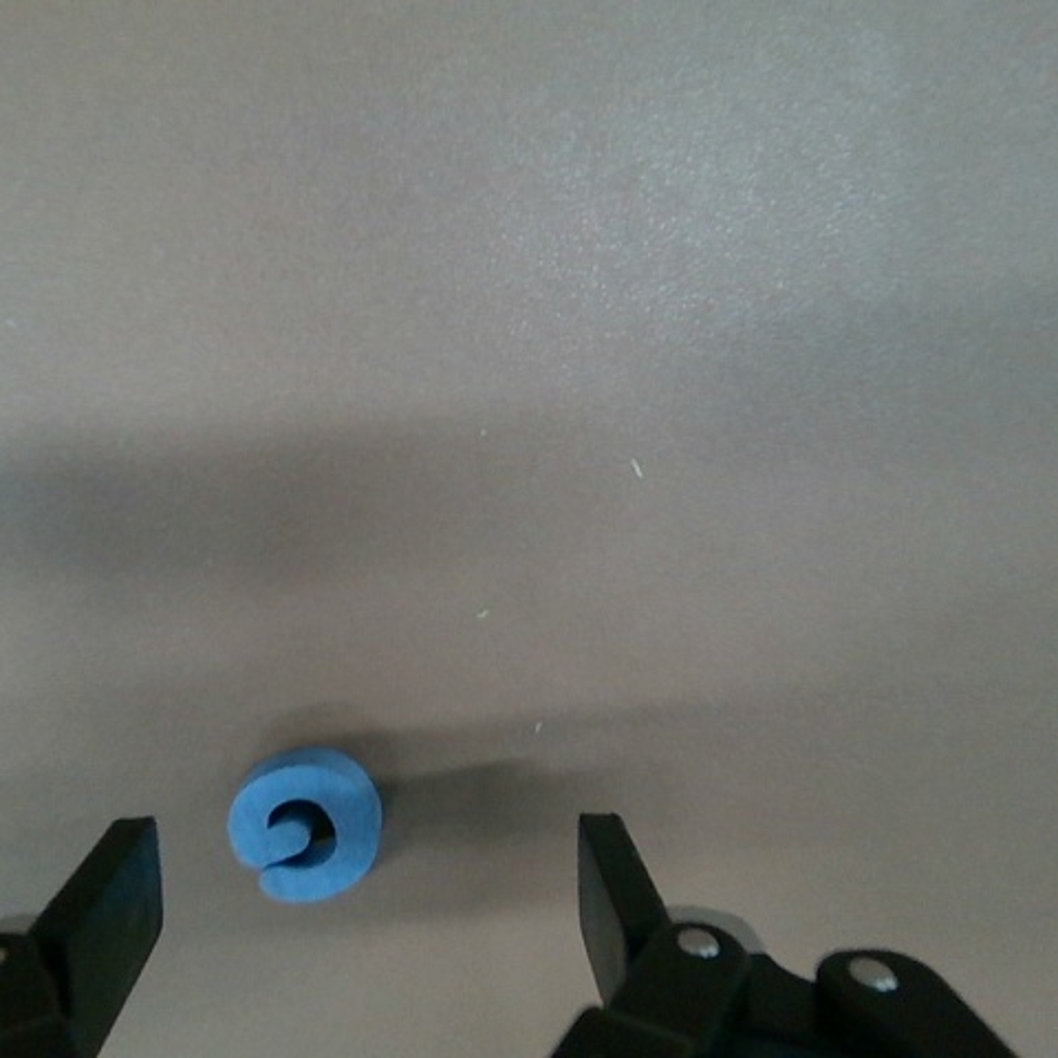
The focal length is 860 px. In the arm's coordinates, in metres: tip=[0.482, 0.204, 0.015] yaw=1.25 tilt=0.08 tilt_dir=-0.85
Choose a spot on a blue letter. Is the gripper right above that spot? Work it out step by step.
Blue letter: at (307, 827)
Spot straight below the gripper: (374, 804)
Gap right in the image ≈ -0.015 m
Gap up in the image ≈ -0.006 m
Image right, in the arm's axes = (cos(yaw), sin(yaw)) = (cos(1.25), sin(1.25)) = (0.315, 0.949)
Image up, in the arm's axes = (-sin(yaw), cos(yaw)) = (-0.949, 0.315)
Move = gap right × image right + gap up × image up = -0.015 × (0.315, 0.949) + (-0.006) × (-0.949, 0.315) = (0.001, -0.016) m
New position = tip + move = (0.482, 0.204) + (0.001, -0.016) = (0.483, 0.188) m
Length of the move = √(0.001² + (-0.016)²) = 0.016 m
Lined up (within 0.02 m)? 0.016 < 0.02, so yes
